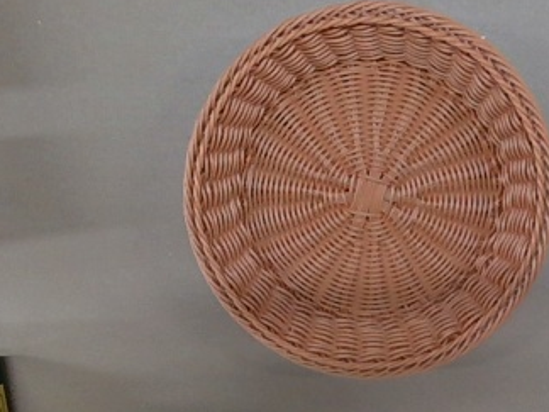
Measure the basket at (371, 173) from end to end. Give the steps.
Actual span ~ 29.3 cm
Endpoints: (238, 322), (502, 58)
Span in pixels = sqrt((502 - 238)**2 + (322 - 58)**2) = 373 px
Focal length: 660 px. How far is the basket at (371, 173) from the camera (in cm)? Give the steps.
Depth = focal length * actual span / span in pixels = 660 * 29.3 / 373 = 51.8 cm
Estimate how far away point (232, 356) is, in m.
0.608
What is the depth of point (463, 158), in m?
0.550
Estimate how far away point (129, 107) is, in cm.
55.9
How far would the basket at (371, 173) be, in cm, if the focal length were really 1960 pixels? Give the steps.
Depth = focal length * actual span / span in pixels = 1960 * 29.3 / 373 = 154.0 cm
